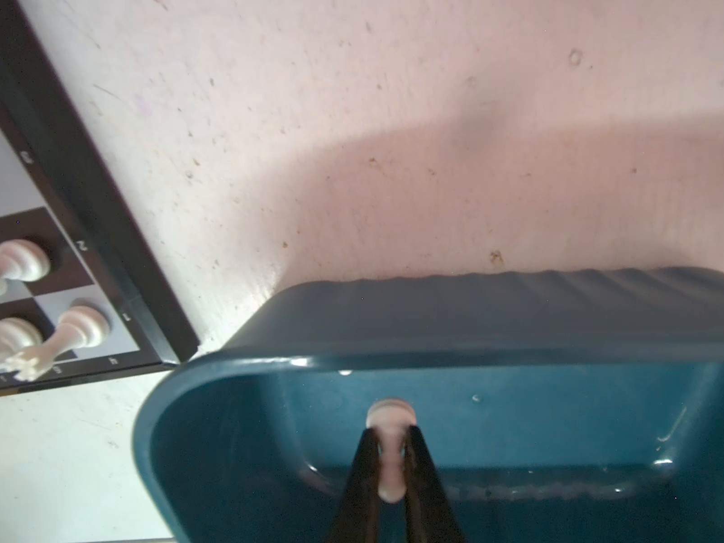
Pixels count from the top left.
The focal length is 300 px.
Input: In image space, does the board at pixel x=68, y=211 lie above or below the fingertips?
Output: The board at pixel x=68, y=211 appears above the fingertips in the photo.
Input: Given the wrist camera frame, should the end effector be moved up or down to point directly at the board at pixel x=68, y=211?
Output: Go up.
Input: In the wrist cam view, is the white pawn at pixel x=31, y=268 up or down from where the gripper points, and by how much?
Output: Looks like 35 mm up.
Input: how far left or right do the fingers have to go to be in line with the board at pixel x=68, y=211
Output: Roughly 118 mm to the left.
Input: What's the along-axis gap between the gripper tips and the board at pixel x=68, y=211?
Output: About 51 mm, forward only.
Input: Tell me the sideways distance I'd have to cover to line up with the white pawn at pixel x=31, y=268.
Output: My estimate is 138 mm to the left.
